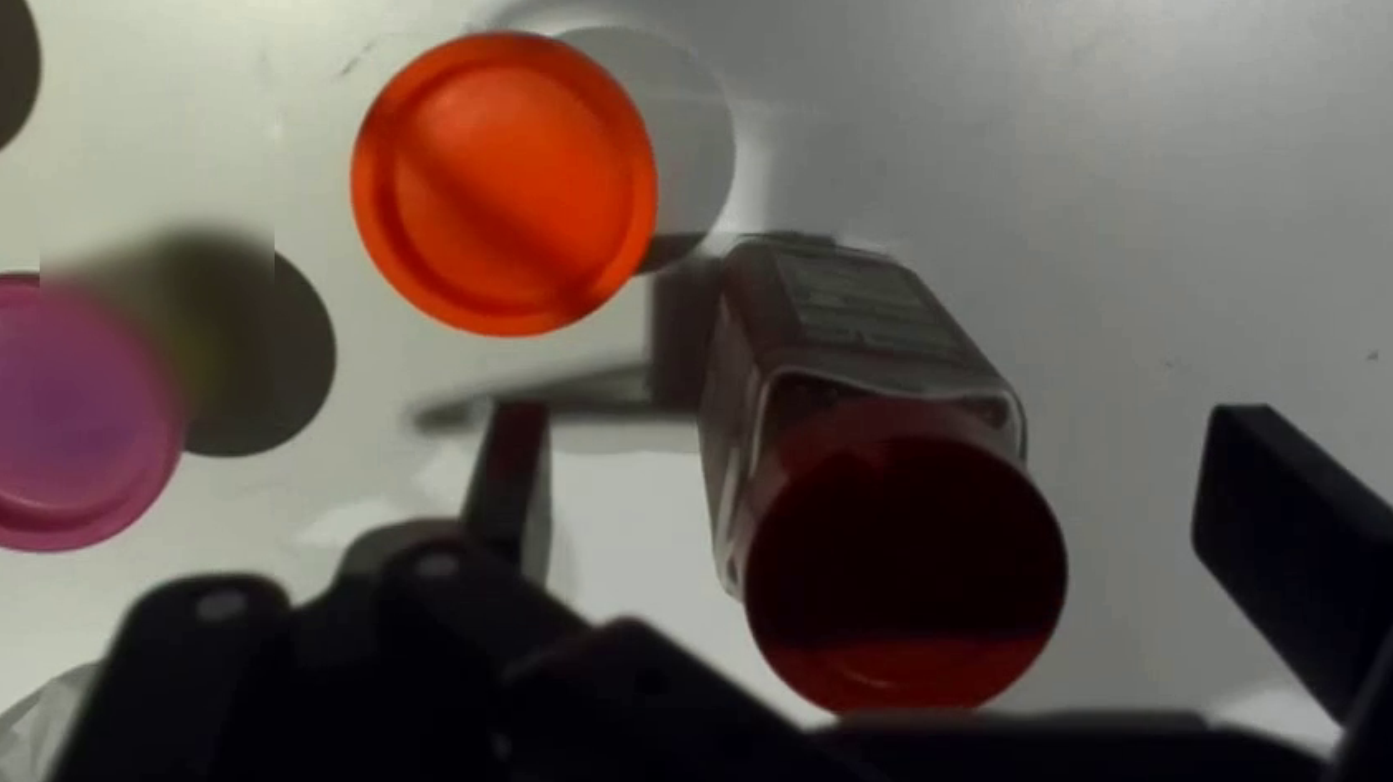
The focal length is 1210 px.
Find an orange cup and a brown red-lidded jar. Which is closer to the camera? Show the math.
Orange cup: at (502, 157), depth ≈ 20.2 cm
Brown red-lidded jar: at (884, 521), depth ≈ 16.2 cm
Compare the depths: 16.2 < 20.2
Closer to the camera: brown red-lidded jar
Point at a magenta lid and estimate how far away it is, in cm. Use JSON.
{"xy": [30, 405], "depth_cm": 21.5}
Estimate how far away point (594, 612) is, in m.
0.285
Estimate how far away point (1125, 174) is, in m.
0.256
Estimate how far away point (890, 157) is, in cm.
25.5
